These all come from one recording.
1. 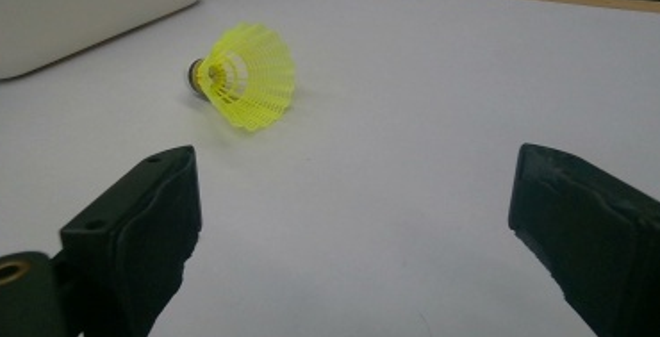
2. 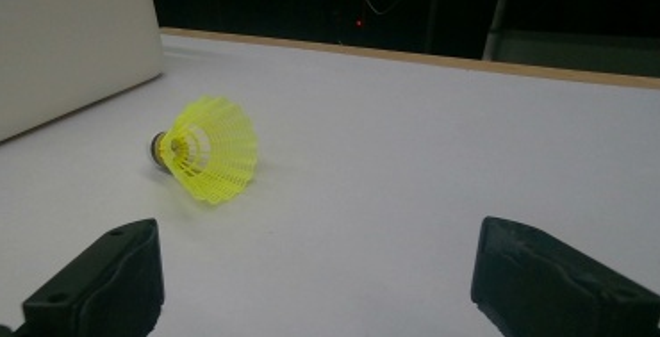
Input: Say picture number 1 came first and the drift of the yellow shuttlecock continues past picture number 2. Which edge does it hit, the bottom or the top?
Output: the bottom
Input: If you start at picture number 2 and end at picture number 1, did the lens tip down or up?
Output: down
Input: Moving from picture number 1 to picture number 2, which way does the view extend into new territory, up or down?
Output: up
